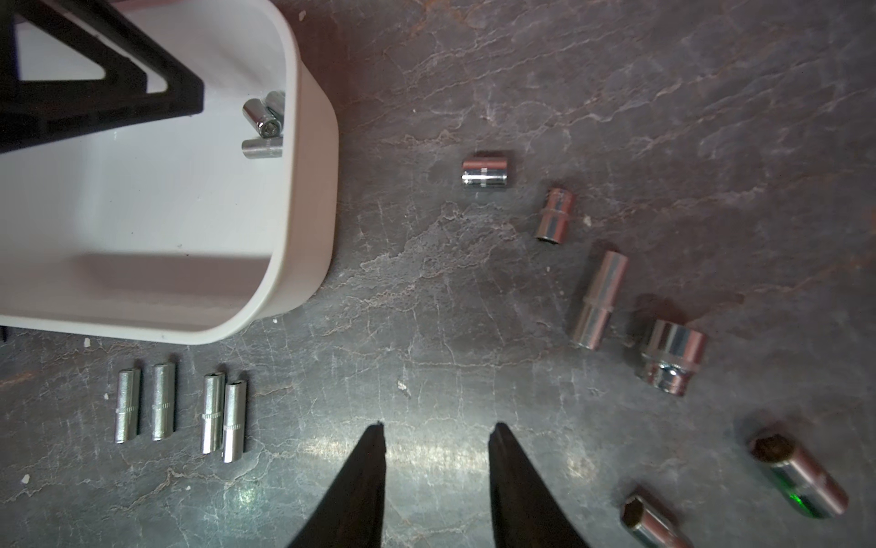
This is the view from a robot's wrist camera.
- If this photo were flipped horizontally, which side of the slim socket near [165, 370] would the thin socket near [603, 288] appear on, right or left?
- left
- Pushing the upright-lying socket near [235, 391] rightward: does that bring it nearer the image centre?
- yes
- Which way, left or right, is the correct direction to pan the camera to centre the thin socket near [603, 288]?
- right
- If the camera wanted to lean toward the slim socket near [165, 370], which way would it lean, right or left?
- left
